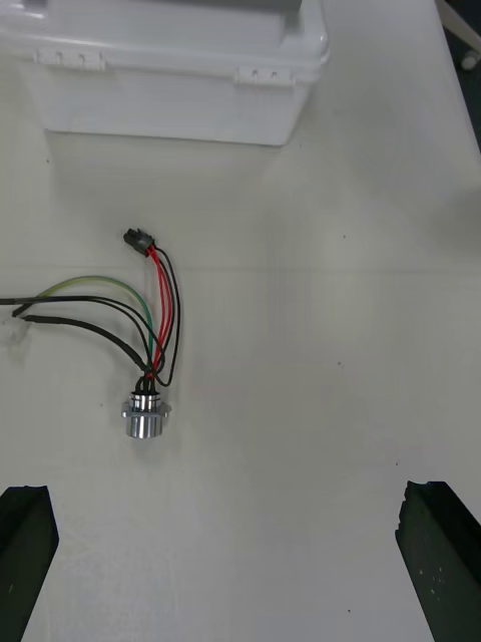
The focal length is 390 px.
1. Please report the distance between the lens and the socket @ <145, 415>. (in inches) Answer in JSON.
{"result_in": 11.0}
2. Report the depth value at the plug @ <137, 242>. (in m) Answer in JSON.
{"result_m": 0.331}
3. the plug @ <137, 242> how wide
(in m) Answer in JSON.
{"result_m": 0.017}
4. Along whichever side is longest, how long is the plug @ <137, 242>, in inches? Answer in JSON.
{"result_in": 1.0}
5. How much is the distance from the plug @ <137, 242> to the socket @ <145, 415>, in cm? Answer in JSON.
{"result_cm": 14.4}
